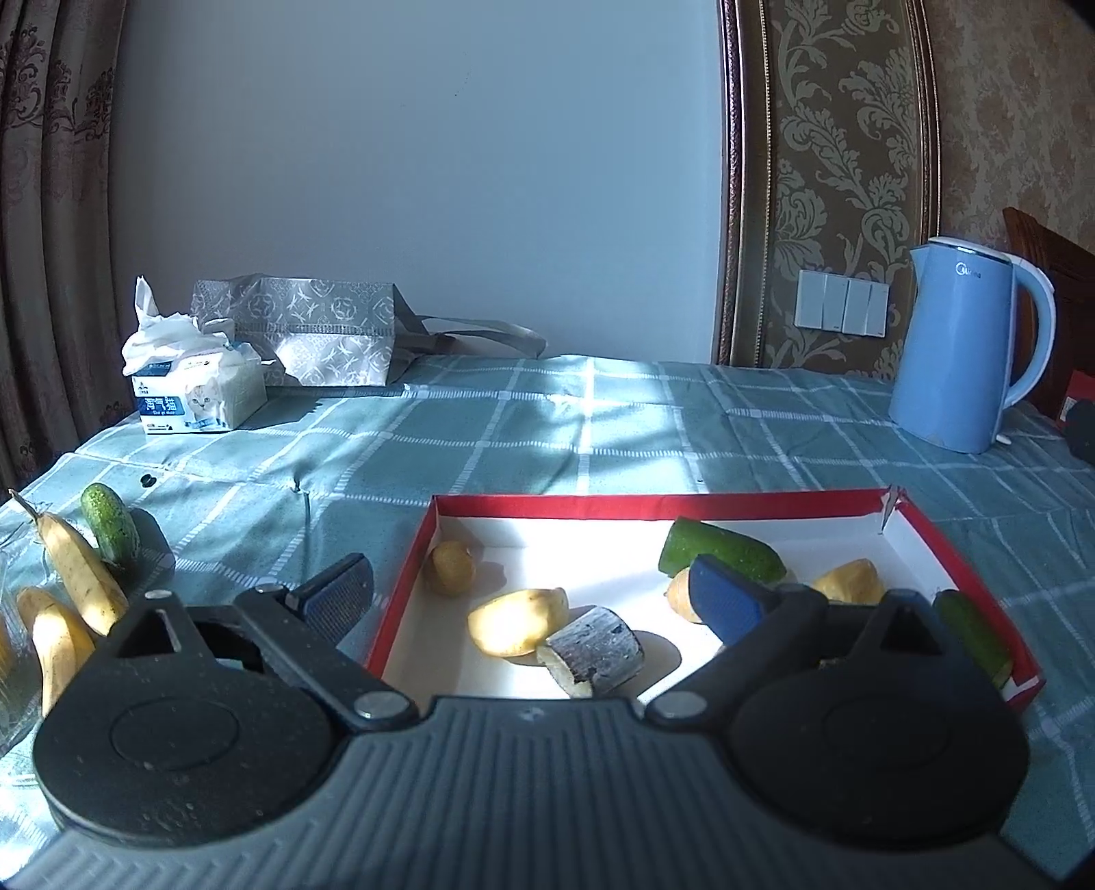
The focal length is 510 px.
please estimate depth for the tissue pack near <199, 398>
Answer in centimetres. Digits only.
43.9
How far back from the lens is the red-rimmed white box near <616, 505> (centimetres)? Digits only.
30.2
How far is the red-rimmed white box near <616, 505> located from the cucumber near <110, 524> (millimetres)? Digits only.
339
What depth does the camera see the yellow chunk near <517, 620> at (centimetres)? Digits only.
20.9
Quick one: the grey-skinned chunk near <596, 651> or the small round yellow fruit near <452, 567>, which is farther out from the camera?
small round yellow fruit
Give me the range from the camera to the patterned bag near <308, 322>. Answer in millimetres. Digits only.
547
